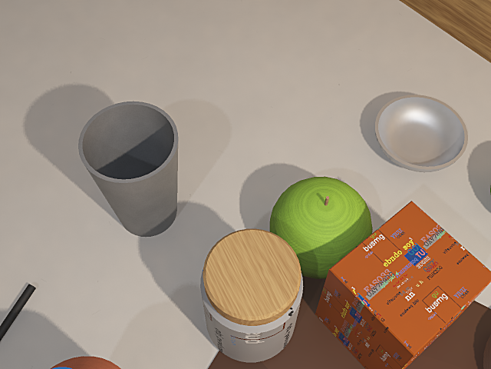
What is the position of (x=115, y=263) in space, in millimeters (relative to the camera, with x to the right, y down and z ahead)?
(-110, 66, 509)

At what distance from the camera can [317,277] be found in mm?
471

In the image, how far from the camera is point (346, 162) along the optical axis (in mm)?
562

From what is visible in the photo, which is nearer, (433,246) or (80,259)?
(433,246)

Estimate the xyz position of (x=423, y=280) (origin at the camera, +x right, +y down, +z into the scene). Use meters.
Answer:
(0.119, 0.064, 0.401)

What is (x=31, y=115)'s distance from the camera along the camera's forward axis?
23.19 inches

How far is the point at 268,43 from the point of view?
0.64 m

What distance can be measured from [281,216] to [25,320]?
0.729ft

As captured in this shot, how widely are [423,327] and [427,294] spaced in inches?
0.91

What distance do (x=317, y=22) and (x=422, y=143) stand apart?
0.18 meters

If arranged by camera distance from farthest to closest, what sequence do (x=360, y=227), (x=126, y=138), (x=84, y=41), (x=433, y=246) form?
(x=84, y=41) > (x=126, y=138) > (x=360, y=227) > (x=433, y=246)

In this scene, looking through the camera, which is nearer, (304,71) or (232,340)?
(232,340)

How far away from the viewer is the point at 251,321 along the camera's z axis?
1.264ft

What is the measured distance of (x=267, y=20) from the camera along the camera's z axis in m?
0.66

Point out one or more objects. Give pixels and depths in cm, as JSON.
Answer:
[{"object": "box", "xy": [400, 290], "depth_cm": 39.7}, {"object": "jar", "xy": [251, 294], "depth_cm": 39.0}]

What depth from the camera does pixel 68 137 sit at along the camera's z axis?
1.890 ft

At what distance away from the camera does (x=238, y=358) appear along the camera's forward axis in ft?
1.49
